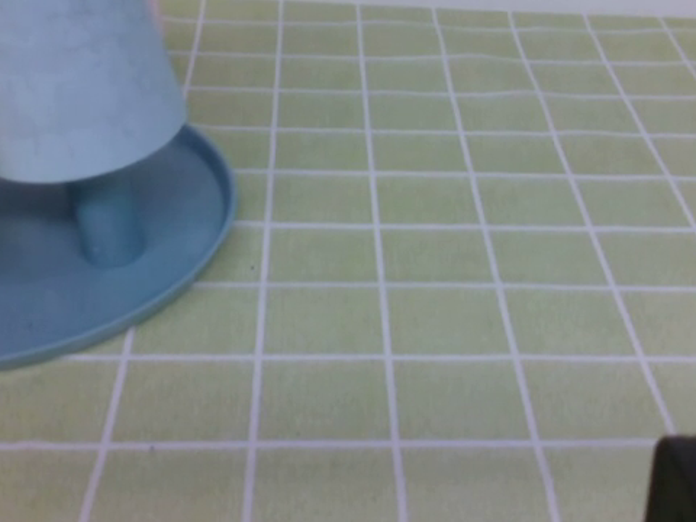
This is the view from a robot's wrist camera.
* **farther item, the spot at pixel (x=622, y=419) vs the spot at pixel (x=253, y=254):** The spot at pixel (x=253, y=254).
